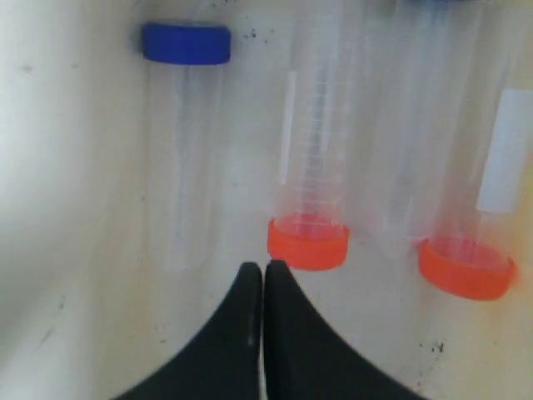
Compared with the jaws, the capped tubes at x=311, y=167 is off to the right.
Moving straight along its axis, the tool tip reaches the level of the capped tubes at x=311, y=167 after 78 millimetres.
